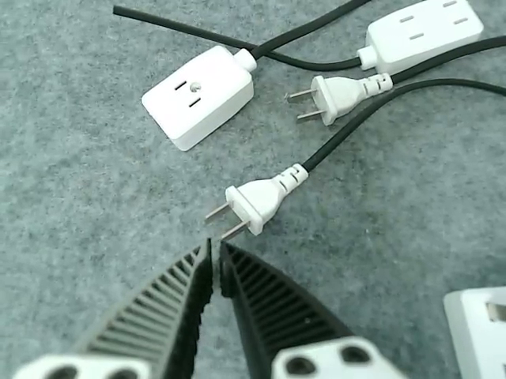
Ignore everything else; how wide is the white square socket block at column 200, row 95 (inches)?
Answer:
1.1in
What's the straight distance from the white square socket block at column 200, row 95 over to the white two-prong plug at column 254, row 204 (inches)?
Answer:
2.0in
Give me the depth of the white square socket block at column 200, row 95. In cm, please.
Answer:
15.0cm
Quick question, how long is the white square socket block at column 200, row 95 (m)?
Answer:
0.044m
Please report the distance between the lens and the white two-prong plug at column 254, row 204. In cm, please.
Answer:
14.2cm
